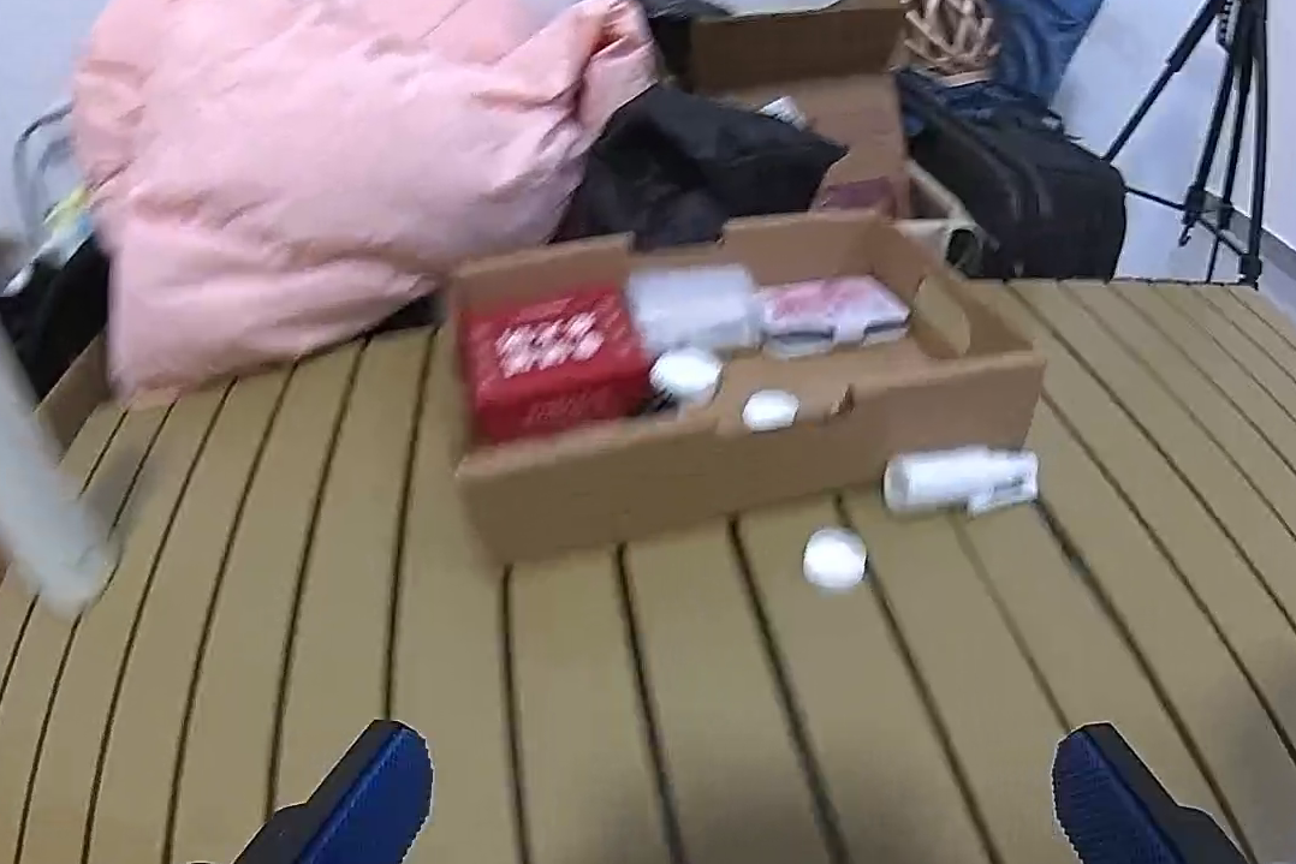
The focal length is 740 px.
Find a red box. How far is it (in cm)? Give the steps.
Position in the image: (552, 357)
Edge pixels: (464, 382), (642, 347)
Apparent size = sqrt((642 - 464)^2 + (382 - 347)^2) = 181 px
True size: about 10.4 cm
Depth = focal length * true size / apparent size = 740 * 10.4 / 181 = 42.5 cm
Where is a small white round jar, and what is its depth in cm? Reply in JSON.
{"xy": [831, 561], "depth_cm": 34.7}
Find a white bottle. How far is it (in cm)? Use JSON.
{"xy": [956, 477], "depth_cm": 36.5}
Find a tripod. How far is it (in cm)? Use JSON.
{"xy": [1236, 84], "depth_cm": 77.6}
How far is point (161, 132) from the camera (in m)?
0.356
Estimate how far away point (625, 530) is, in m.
0.352
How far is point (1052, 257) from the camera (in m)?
0.584
